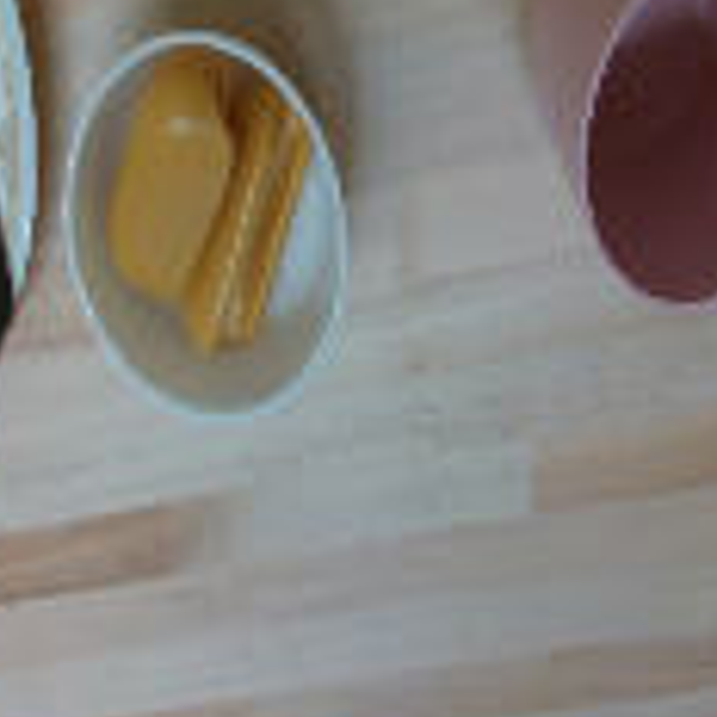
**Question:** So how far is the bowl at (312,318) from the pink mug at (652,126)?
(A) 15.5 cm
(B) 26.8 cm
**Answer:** (A) 15.5 cm

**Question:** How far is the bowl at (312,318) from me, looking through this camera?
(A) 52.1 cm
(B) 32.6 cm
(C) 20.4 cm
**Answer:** (B) 32.6 cm

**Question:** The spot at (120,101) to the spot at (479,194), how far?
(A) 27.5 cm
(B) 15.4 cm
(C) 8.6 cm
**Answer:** (B) 15.4 cm

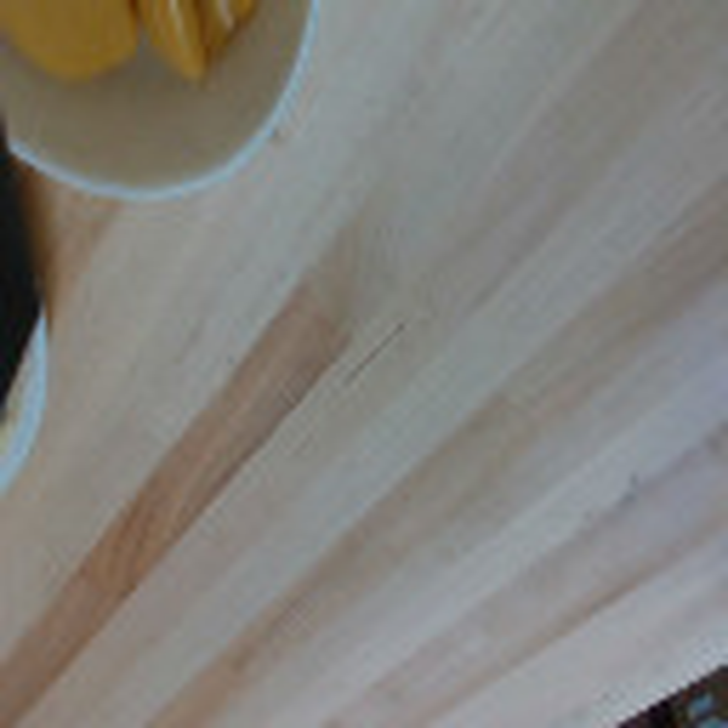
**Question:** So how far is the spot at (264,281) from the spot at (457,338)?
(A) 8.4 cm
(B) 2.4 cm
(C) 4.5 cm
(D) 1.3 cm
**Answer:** (A) 8.4 cm

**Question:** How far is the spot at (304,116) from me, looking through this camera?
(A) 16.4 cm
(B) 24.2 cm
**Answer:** (B) 24.2 cm

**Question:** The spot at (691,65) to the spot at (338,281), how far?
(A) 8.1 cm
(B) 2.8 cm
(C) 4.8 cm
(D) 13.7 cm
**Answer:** (D) 13.7 cm

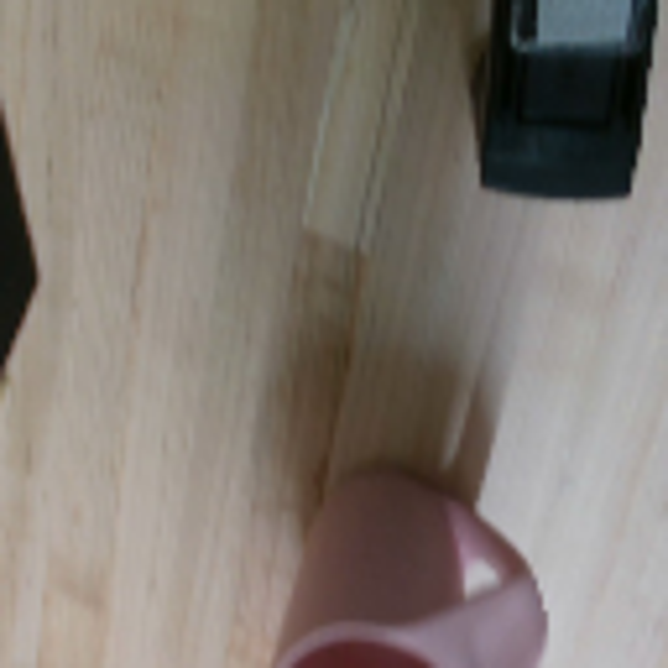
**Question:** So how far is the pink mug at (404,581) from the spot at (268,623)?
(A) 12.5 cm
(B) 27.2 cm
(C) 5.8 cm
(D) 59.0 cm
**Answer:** (A) 12.5 cm

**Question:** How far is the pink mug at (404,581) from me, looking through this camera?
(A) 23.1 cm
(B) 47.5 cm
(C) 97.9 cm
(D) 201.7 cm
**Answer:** (A) 23.1 cm

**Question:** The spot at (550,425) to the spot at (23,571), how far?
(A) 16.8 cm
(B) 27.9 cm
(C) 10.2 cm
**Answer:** (B) 27.9 cm

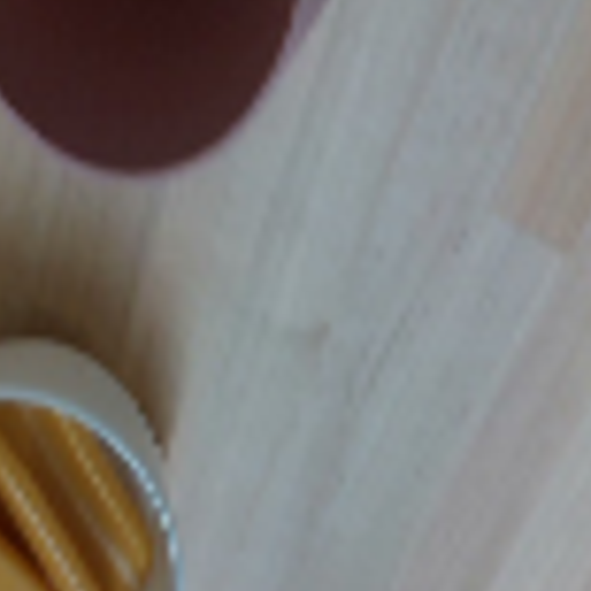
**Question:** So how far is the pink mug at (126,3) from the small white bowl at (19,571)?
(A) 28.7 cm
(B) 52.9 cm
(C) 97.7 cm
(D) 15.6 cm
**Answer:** (D) 15.6 cm

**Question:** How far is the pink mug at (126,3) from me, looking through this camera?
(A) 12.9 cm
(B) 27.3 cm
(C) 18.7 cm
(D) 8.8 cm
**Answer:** (B) 27.3 cm

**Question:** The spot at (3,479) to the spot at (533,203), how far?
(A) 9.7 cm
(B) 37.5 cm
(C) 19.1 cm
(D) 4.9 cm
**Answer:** (C) 19.1 cm

